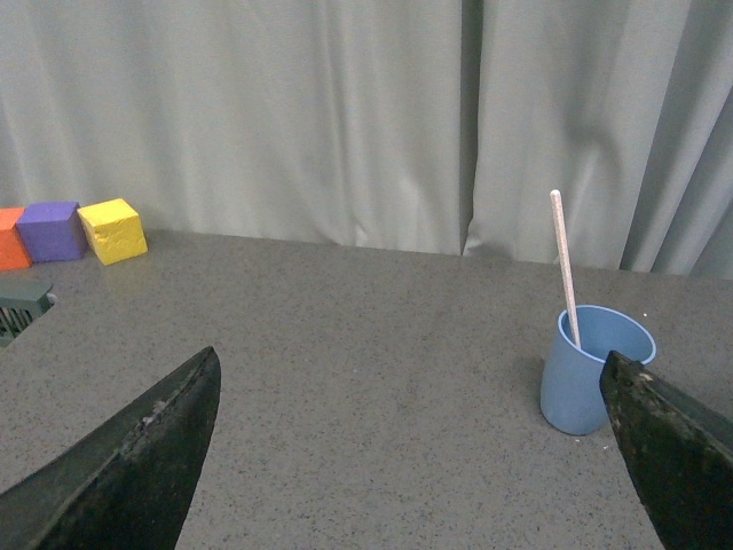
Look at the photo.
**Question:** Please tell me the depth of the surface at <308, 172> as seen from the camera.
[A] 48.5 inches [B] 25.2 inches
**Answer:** [B] 25.2 inches

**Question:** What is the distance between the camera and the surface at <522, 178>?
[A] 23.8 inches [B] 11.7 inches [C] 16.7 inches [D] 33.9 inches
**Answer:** [A] 23.8 inches

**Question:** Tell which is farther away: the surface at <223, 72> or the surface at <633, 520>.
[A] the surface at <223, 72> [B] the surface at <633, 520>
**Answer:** [A] the surface at <223, 72>

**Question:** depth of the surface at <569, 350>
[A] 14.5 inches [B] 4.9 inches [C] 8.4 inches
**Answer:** [A] 14.5 inches

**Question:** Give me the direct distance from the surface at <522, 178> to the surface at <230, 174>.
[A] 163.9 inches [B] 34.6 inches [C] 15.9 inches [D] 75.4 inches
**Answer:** [C] 15.9 inches

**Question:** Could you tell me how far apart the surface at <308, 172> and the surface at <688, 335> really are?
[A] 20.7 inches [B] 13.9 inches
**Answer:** [A] 20.7 inches

